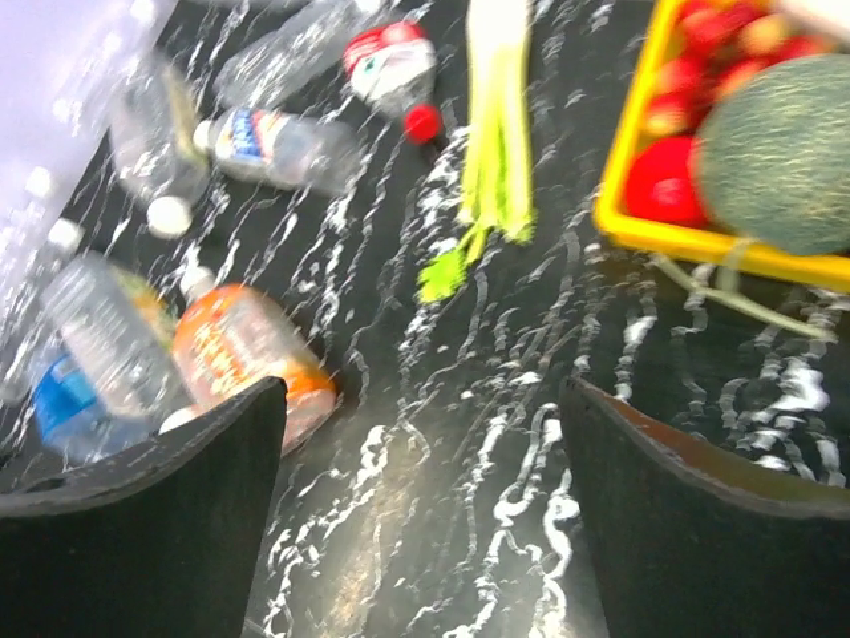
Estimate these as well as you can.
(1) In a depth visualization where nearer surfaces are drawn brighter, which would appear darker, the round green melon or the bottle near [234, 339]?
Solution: the bottle
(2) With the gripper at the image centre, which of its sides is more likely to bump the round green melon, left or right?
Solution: right
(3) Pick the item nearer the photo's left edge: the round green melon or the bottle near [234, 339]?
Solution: the bottle
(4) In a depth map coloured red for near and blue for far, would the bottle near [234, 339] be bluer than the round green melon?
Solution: yes
